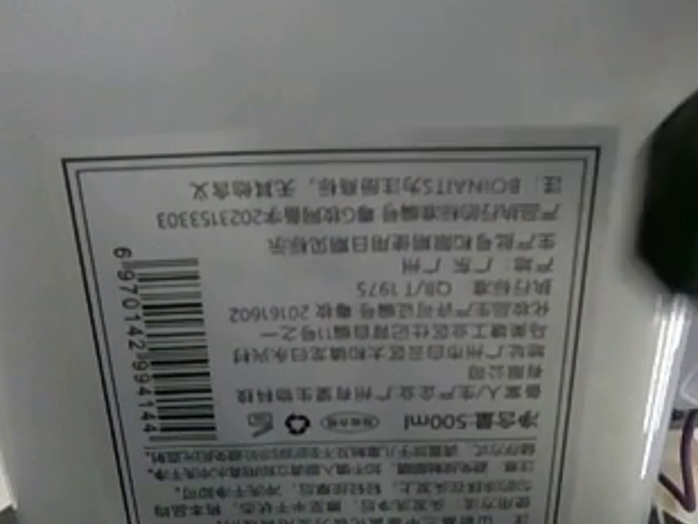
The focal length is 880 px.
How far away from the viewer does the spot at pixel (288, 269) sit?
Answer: about 0.078 m
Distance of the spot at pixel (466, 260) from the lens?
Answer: about 0.078 m
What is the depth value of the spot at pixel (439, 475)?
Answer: about 0.085 m
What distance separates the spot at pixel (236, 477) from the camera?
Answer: about 0.086 m
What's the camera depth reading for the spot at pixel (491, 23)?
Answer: about 0.070 m
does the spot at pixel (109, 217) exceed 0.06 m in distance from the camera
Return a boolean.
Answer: true
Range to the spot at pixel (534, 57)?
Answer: about 0.071 m
